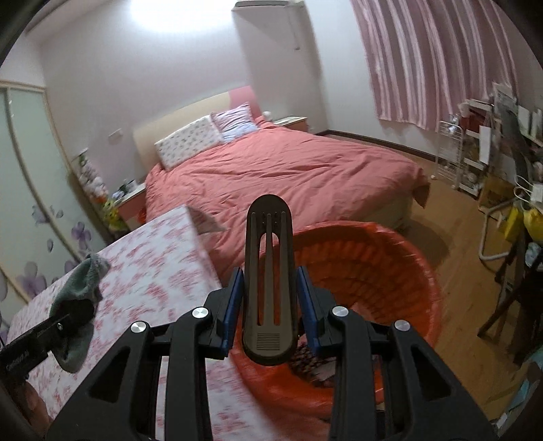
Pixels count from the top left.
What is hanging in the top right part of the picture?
It is a pink curtain.

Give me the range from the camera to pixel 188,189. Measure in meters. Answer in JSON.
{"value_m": 1.29}

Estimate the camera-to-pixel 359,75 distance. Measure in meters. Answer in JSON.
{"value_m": 1.93}

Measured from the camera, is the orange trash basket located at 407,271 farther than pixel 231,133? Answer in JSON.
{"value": false}

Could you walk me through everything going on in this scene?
Black gripper fingers reach in from the bottom, with a black, rounded object that has long slots in front of them and an orange-red bin behind it. A table with a pink-and-white floral covering is on the left, where another dark gripper holds a grey cloth. Behind them is a bedroom with a bed under a salmon cover, pillows, pink curtains and a wooden floor.

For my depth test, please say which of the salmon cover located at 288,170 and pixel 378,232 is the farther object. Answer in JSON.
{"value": "salmon cover located at 288,170"}

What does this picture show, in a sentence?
It shows black robotic grippers working beside a table and an open bin in a bedroom, with a made-up bed in the background.

